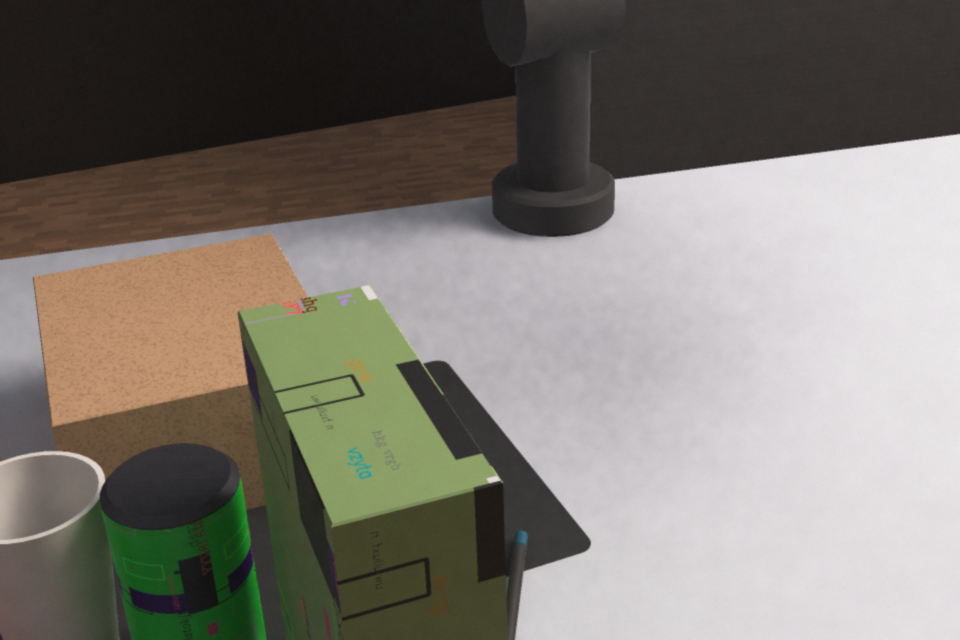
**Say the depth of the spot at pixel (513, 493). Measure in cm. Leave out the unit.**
75.1

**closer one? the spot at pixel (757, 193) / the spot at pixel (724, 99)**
spot at pixel (757, 193)

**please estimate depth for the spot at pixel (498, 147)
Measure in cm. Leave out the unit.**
296.6

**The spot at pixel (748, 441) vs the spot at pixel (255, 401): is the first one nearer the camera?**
no

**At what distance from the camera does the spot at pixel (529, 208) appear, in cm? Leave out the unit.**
107.0

